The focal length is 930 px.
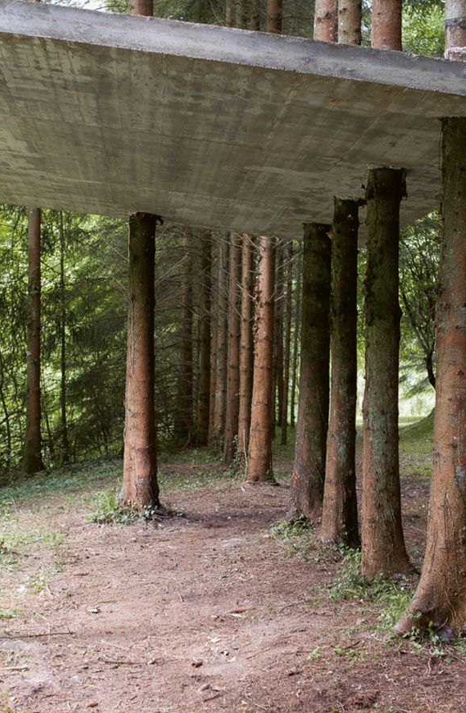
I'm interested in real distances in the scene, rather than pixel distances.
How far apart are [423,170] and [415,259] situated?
59.1 ft

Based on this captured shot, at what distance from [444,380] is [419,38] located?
11.9 meters

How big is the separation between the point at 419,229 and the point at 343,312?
12.6 meters

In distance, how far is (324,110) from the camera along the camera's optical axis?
7184 millimetres

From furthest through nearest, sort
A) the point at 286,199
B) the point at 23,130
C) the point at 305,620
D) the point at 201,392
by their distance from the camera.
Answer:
the point at 201,392 > the point at 286,199 > the point at 23,130 > the point at 305,620

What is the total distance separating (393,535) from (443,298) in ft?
8.08

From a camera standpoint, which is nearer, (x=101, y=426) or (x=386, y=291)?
(x=386, y=291)

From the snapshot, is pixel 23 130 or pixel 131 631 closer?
pixel 131 631

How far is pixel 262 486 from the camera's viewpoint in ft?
50.6

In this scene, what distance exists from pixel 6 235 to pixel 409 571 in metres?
14.4

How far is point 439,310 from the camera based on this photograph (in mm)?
7039

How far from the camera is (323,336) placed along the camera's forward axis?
38.2 ft

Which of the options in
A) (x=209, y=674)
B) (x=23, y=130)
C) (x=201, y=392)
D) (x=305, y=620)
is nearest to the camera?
(x=209, y=674)

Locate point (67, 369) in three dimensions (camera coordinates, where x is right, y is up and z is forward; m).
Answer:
(-4.56, -0.37, 25.30)

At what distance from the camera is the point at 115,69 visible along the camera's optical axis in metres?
6.80

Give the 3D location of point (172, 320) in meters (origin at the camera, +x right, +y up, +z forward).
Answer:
(-1.65, 0.98, 24.87)

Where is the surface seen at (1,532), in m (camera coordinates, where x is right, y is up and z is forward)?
(-3.16, -2.40, 12.45)

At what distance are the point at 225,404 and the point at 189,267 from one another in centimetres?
393

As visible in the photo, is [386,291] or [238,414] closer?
[386,291]

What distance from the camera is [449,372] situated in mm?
6895

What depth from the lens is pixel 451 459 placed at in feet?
22.7

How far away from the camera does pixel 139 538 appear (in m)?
11.6

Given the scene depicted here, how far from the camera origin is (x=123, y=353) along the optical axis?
24.5 metres
